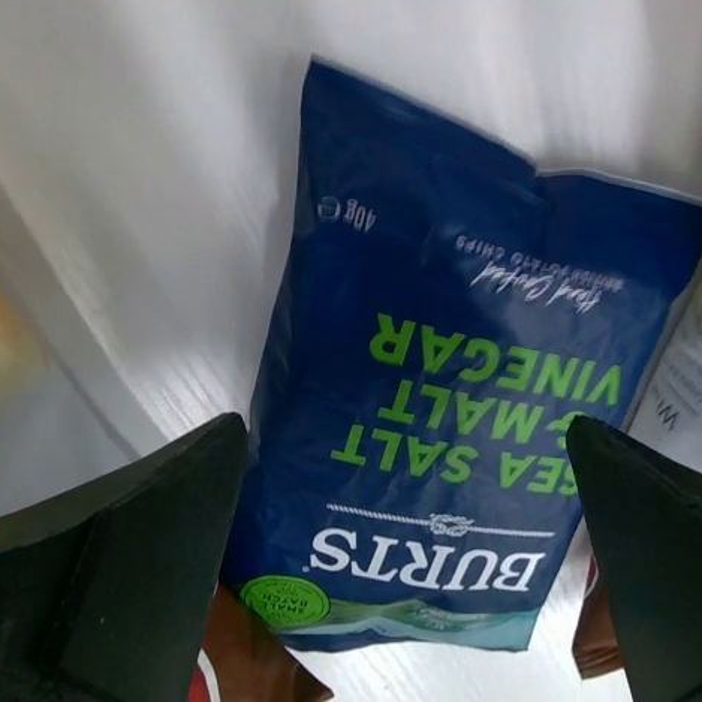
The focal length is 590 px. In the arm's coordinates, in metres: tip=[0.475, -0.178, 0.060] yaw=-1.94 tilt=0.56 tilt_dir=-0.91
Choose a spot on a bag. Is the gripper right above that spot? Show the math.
Bag: at (473, 301)
Spot straight below the gripper: (395, 399)
Error right in the image ≈ 0.020 m
Error up in the image ≈ 0.028 m
Image right, in the arm's axes = (cos(yaw), sin(yaw)) = (cos(-1.94), sin(-1.94)) = (-0.361, -0.933)
Image up, in the arm's axes = (-sin(yaw), cos(yaw)) = (0.933, -0.361)
Move = error right × image right + error up × image up = 0.020 × (-0.361, -0.933) + 0.028 × (0.933, -0.361) = (0.019, -0.029) m
Goal = tip + move = (0.475, -0.178) + (0.019, -0.029) = (0.494, -0.207) m
Length of the move = √(0.019² + (-0.029)²) = 0.035 m
Lined up (within 0.02 m)? 0.035 ≥ 0.02, so no
